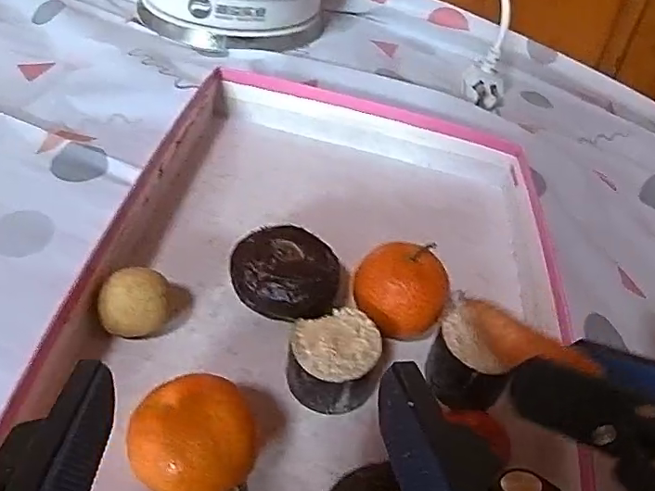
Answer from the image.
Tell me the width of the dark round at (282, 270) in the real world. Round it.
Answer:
Close to 4 centimetres.
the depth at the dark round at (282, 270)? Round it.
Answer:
The camera is 22 centimetres from the dark round at (282, 270).
